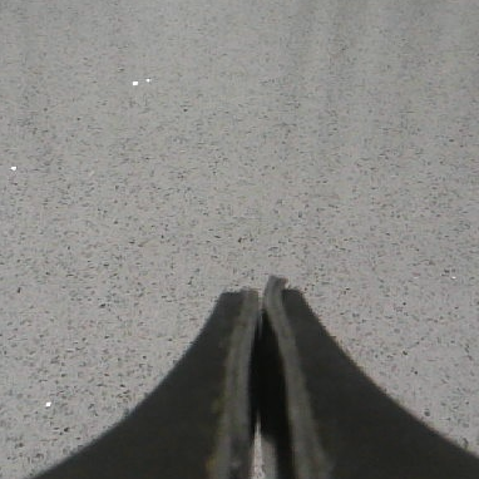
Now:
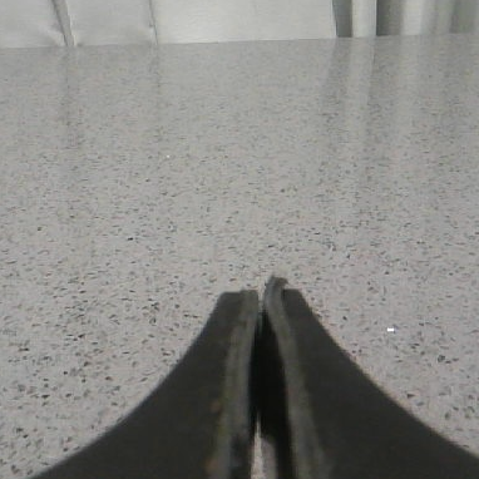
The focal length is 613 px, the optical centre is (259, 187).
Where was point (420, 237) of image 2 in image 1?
[354, 305]
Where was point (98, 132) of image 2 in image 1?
[64, 142]
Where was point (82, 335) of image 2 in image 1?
[63, 424]
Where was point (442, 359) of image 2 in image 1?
hidden
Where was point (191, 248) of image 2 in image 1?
[155, 315]
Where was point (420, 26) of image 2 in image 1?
out of view
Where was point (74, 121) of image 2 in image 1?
[39, 123]
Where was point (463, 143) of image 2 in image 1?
[406, 174]
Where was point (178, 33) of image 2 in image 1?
out of view
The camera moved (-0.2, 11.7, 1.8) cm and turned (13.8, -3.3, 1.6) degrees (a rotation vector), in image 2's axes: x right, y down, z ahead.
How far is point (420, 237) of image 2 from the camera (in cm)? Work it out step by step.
Same point in image 1: (354, 305)
Lens distortion: small
With the camera's turn undone = (354, 305) rotated by (-13.8, 3.3, -1.6) degrees = (406, 468)
Parallax in y = 468 - 237 = 231 px
Pixels from centre = 468 - 187 = 281 px
Depth = (focal length * move down - pixels from centre * move ahead) / parallax = (613 * 11.7 - 281 * 1.8) / 231 = (7172.1 - 505.8) / 231 = 6666.3 / 231 = 28.9 cm
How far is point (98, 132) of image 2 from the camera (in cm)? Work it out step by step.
Same point in image 1: (64, 142)
Lens distortion: small
With the camera's turn undone = (64, 142) rotated by (-13.8, 3.3, -1.6) degrees = (101, 295)
Parallax in y = 295 - 132 = 163 px
Pixels from centre = 295 - 187 = 108 px
Depth = (focal length * move down - pixels from centre * move ahead) / parallax = (613 * 11.7 - 108 * 1.8) / 163 = (7172.1 - 194.4) / 163 = 6977.7 / 163 = 42.8 cm
